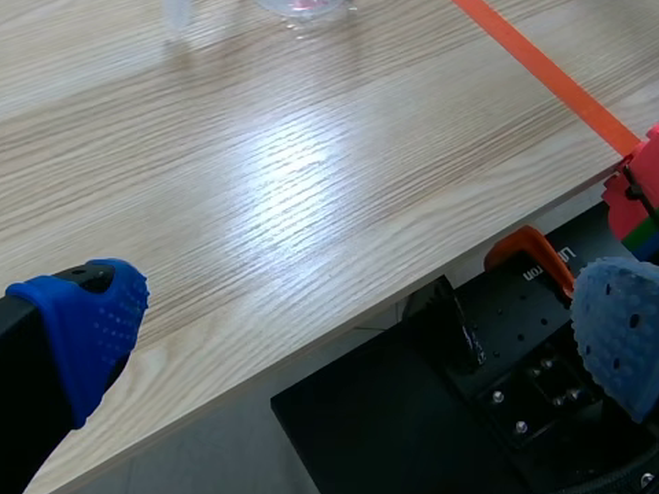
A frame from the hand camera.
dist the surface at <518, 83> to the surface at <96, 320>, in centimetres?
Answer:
~32.2 centimetres
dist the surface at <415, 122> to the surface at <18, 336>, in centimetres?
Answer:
~27.9 centimetres
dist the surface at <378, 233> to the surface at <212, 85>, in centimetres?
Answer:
~13.8 centimetres
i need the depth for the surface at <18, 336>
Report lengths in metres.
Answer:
About 0.076 metres from the camera.
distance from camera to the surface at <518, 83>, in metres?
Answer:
The depth is 0.346 metres.
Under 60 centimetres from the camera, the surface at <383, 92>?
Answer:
Yes.
